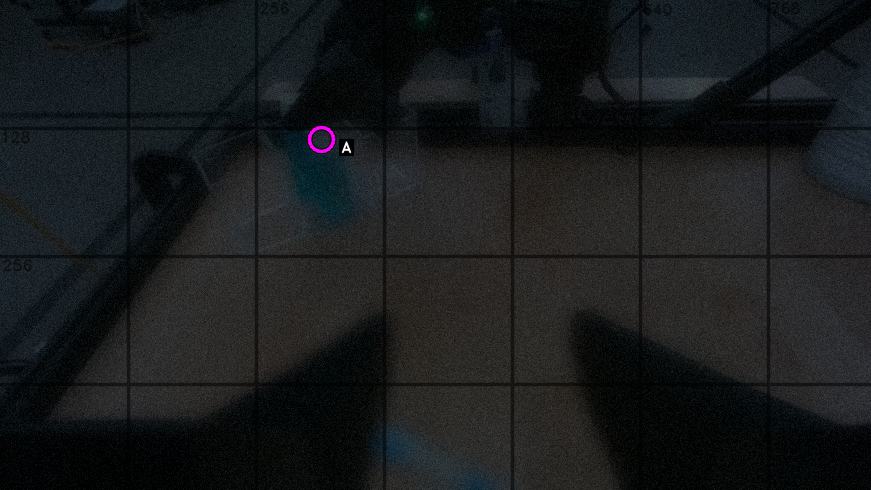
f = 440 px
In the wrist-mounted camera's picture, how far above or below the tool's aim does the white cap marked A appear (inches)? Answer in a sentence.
Go 0.7 inches up.
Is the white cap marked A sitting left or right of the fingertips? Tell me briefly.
Left.
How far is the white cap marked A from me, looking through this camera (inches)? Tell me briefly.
Maybe 14.3 inches.
